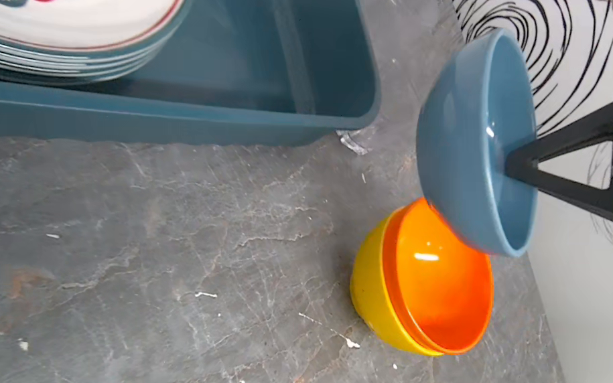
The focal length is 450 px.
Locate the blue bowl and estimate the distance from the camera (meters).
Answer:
[469,162], 0.228 meters

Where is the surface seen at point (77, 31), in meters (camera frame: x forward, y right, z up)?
(0.238, -0.116, 0.074)

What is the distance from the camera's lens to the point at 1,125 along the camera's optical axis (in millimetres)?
204

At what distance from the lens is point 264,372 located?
0.952 ft

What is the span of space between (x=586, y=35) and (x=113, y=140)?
66.7 cm

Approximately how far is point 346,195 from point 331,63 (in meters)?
0.105

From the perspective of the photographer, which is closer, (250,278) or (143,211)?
(143,211)

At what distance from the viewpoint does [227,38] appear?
36.1 centimetres

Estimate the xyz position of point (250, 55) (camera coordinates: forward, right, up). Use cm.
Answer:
(37.2, -4.4, 9.9)

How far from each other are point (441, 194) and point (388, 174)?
21.8 centimetres

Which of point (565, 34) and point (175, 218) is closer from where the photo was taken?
point (175, 218)

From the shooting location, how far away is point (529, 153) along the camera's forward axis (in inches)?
11.40

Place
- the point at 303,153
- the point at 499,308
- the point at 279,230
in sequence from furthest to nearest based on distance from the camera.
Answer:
1. the point at 499,308
2. the point at 303,153
3. the point at 279,230

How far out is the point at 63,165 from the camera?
0.821 ft

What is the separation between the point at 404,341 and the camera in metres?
0.314

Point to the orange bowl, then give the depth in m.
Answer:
(441,281), 0.373 m

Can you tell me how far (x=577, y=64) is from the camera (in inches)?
26.14

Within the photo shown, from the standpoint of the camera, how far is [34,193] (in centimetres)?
23.5

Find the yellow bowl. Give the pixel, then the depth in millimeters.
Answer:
[370, 281], 326 millimeters

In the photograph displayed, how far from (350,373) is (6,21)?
0.975 ft
